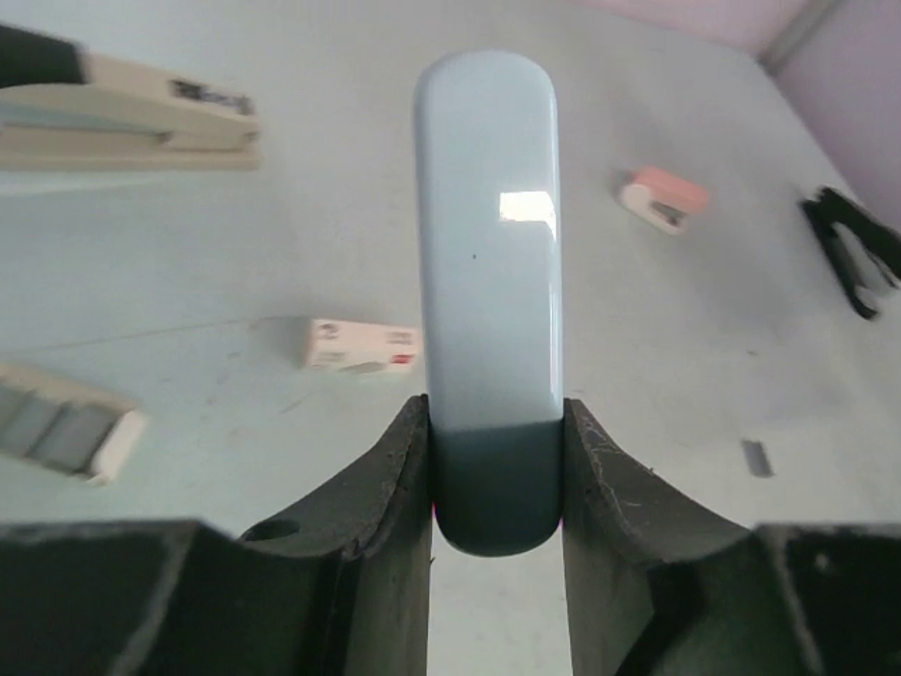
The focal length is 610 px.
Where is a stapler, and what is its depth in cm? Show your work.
Pixel: (874, 259)
Opposite edges: (817, 192), (893, 288)
Apparent size = √((893 − 817)² + (288 − 192)²) = 122 px
Real size ≈ 13.1 cm
Distance = focal length × real size / apparent size = 610 × 13.1 / 122 = 65.5 cm
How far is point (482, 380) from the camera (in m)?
0.12
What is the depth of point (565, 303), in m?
0.42
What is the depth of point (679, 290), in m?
0.48
